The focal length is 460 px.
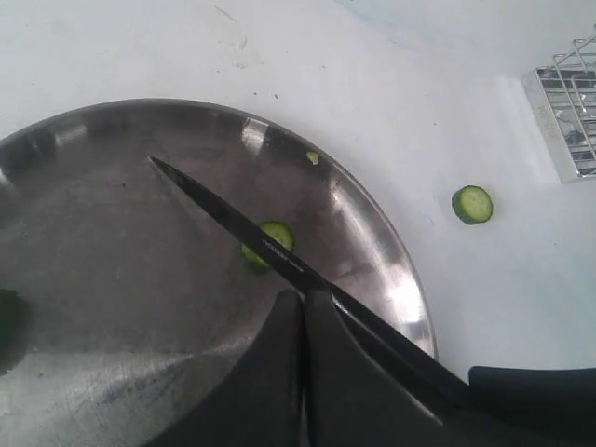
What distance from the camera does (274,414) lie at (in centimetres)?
6.6

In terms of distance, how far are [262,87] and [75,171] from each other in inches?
4.84

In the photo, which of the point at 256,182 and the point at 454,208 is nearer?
the point at 256,182

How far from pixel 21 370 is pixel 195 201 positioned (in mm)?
107

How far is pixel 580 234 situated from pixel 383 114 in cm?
18.7

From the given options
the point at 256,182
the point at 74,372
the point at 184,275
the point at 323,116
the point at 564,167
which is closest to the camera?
the point at 74,372

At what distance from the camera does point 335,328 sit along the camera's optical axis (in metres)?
0.094

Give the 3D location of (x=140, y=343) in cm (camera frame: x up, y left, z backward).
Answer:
(-6.5, 7.3, -21.5)

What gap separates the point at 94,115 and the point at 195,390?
14.4 cm

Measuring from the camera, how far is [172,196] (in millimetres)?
243

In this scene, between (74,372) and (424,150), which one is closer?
(74,372)

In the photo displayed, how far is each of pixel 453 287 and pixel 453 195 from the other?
0.221 feet

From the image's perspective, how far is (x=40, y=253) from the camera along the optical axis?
0.689 feet

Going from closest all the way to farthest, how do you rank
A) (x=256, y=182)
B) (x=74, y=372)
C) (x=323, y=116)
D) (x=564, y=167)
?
(x=74, y=372), (x=256, y=182), (x=323, y=116), (x=564, y=167)

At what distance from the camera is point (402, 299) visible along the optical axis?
27.2 cm

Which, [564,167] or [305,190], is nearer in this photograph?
[305,190]

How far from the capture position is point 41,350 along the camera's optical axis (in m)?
0.198

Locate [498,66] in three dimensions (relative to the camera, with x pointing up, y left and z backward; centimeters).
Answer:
(11.8, -17.5, -40.0)

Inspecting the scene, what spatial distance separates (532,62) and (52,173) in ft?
1.319

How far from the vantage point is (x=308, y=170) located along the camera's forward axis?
0.908ft

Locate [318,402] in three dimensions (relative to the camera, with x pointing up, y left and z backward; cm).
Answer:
(-3.0, -0.3, -7.0)

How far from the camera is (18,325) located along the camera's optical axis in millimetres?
197

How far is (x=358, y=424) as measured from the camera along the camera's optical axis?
64 millimetres
